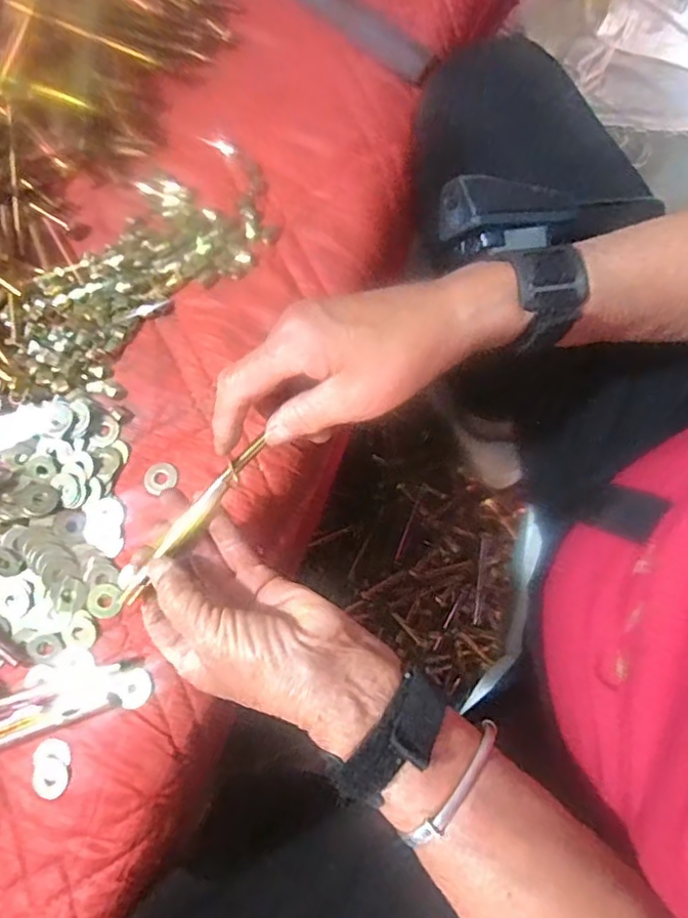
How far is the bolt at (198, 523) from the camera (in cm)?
33.6
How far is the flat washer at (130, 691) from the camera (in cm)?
37.2
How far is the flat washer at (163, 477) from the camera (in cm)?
40.4
